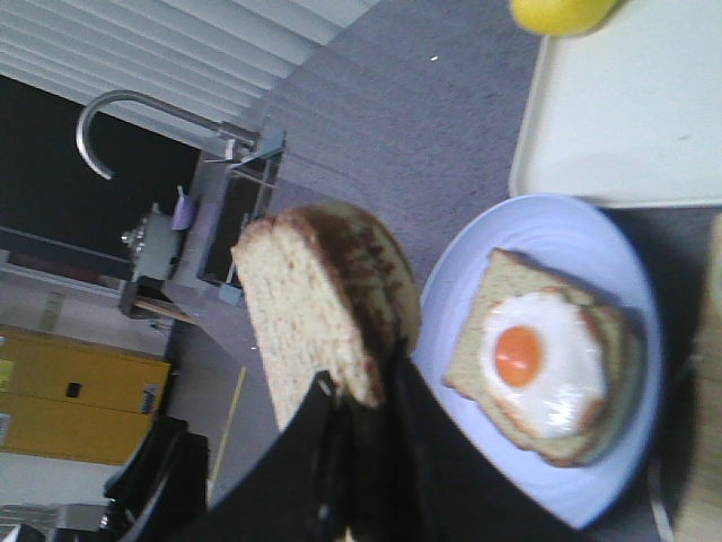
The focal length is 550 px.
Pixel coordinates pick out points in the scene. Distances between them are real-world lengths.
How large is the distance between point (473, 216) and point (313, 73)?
26.45 inches

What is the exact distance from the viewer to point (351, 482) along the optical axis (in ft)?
0.240

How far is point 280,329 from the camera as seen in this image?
0.133 metres

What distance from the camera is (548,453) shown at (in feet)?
1.065

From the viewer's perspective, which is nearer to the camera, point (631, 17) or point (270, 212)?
point (631, 17)

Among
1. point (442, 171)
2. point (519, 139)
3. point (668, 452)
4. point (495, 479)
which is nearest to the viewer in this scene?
point (495, 479)

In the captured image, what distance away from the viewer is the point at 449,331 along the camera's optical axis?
1.478 feet

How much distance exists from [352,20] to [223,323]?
0.655 meters

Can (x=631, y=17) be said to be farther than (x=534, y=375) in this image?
Yes

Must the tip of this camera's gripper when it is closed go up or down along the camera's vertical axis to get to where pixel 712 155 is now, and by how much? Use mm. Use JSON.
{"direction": "up", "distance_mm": 87}

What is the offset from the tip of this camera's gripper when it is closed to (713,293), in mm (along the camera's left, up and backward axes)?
(-167, 15, -152)

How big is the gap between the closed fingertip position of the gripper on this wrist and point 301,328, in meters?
0.023

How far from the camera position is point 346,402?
9.7 centimetres

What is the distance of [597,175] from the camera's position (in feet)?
1.211

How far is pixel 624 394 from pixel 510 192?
182 mm

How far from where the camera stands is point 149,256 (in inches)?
80.37

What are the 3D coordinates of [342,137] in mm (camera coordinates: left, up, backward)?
(22, 175, -804)

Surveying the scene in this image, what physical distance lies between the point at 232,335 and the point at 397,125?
24.02 inches

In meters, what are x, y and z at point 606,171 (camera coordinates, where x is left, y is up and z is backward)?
(-0.162, 0.056, -0.363)

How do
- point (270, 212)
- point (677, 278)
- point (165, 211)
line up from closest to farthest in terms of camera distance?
point (677, 278)
point (270, 212)
point (165, 211)

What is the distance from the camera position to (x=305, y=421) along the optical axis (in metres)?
0.090

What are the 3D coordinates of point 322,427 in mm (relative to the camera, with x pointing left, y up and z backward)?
(5, -26, -87)

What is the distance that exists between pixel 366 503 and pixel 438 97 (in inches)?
21.50

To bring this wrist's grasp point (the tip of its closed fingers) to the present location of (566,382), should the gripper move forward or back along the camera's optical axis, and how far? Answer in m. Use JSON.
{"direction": "forward", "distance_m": 0.195}

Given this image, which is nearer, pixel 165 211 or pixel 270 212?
pixel 270 212

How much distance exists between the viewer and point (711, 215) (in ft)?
0.963

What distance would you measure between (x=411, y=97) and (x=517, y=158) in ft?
0.813
